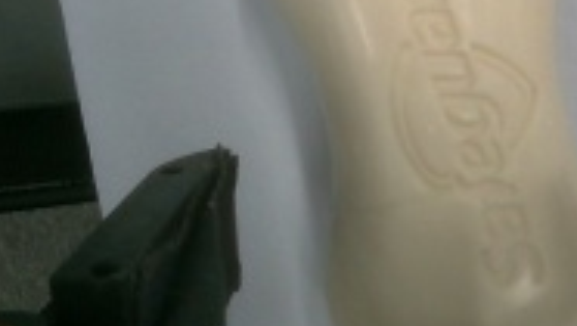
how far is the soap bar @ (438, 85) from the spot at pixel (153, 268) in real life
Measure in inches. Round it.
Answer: About 2 inches, straight-line.
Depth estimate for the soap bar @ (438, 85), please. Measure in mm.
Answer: Somewhere near 106 millimeters.
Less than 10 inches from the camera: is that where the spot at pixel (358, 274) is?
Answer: yes
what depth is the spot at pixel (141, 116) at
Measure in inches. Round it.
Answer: Somewhere near 5 inches.
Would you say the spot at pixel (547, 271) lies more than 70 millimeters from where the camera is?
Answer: yes
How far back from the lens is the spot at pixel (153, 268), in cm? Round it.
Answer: Around 7 centimeters.
